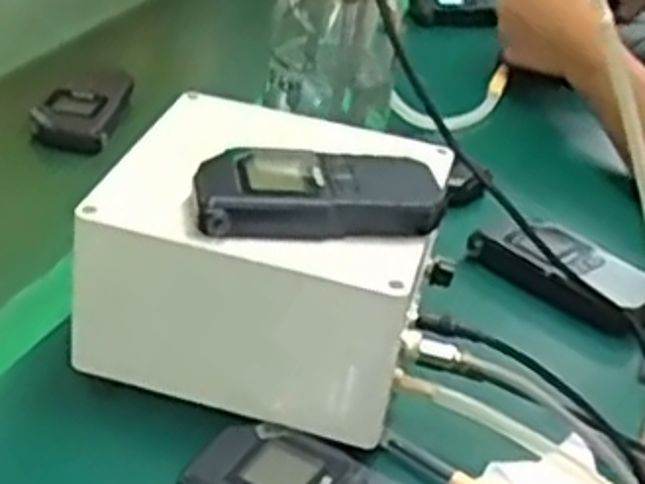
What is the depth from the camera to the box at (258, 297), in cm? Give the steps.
Edges: (75, 209), (418, 300)
Physical size parallel to the image plane ≈ 18.6 cm
Size in the image = √((418 - 75)² + (300 - 209)²) = 355 px
Focal length ≈ 1100 px
Distance from the camera = focal length · physical size / size in the image = 1100 · 18.6 / 355 = 57.6 cm
